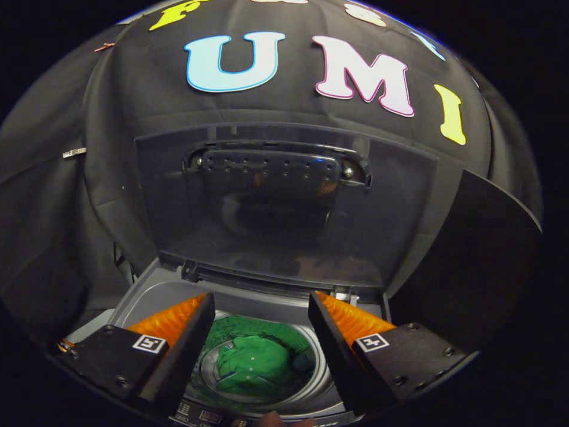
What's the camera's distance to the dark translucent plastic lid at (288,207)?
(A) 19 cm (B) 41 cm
(A) 19 cm
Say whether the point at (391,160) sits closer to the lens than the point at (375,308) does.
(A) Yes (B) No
(A) Yes
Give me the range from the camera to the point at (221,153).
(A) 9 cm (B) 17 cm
(B) 17 cm
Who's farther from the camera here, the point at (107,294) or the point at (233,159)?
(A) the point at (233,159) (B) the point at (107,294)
(B) the point at (107,294)
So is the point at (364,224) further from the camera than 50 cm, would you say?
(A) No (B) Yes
(A) No
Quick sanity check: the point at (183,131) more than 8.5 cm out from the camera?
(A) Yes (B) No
(A) Yes
